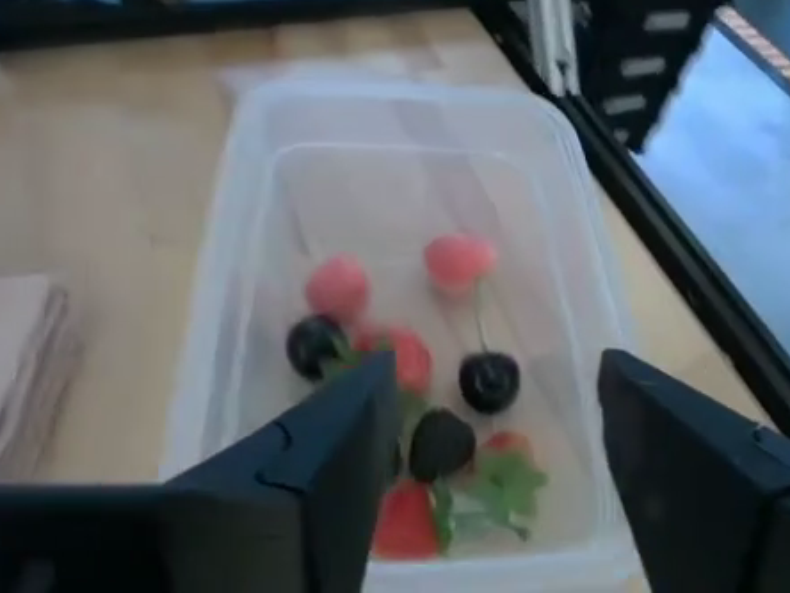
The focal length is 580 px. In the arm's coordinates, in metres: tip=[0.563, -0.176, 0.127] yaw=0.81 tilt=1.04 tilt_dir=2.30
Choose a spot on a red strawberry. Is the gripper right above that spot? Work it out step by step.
Red strawberry: at (338, 291)
Going straight down, the gripper lands at: (438, 536)
Gap right in the picture: about -0.044 m
Gap up in the picture: about 0.093 m
Picture right, in the arm's axes = (cos(yaw), sin(yaw)) = (cos(0.81), sin(0.81)) = (0.689, 0.724)
Picture up, in the arm's axes = (-sin(yaw), cos(yaw)) = (-0.724, 0.689)
Move = gap right * picture right + gap up * picture up = -0.044 * (0.689, 0.724) + 0.093 * (-0.724, 0.689) = (-0.098, 0.032) m
New position = tip + move = (0.563, -0.176) + (-0.098, 0.032) = (0.465, -0.144) m
Distance to move = sqrt((-0.098)^2 + 0.032^2) = 0.103 m
Lined up (within 0.02 m)? 0.103 >= 0.02, so no
